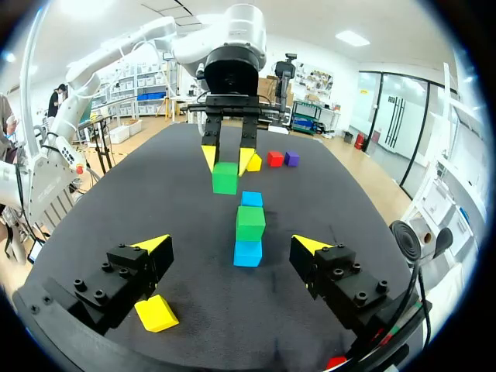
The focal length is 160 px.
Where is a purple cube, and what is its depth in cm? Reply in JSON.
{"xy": [291, 158], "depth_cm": 41.4}
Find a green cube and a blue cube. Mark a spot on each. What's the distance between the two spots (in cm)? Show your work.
Green cube: pixel (250, 218), depth ≈ 17.5 cm
Blue cube: pixel (246, 251), depth ≈ 17.3 cm
Difference across the image ≈ 3.9 cm
Depth difference = 17.5 − 17.3 = 0.2 cm
Distance = √(difference across the image² + depth difference²) = √(3.9² + 0.2²) = 3.9 cm
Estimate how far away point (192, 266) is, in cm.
17.4
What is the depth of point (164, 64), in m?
3.150
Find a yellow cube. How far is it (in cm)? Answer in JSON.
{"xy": [156, 310], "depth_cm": 9.8}
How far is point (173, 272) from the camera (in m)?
0.163
